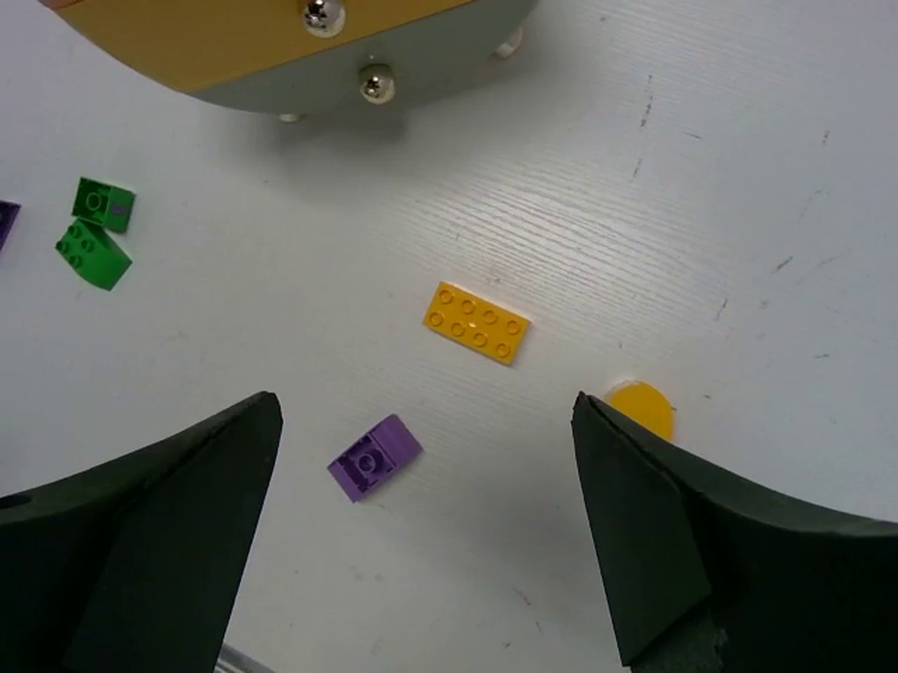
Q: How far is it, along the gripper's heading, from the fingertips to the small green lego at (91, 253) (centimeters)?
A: The gripper's remaining advance to be level with the small green lego at (91, 253) is 23.6cm.
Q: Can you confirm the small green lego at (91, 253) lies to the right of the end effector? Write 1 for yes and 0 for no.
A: 0
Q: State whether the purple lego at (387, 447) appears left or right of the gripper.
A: The lateral correction needed for the purple lego at (387, 447) is to the left.
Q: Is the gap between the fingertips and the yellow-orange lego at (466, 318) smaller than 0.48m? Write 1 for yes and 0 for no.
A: 1
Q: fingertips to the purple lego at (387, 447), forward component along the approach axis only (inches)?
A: In the gripper's forward direction, the gap from the tips to the purple lego at (387, 447) measures 3.8in.
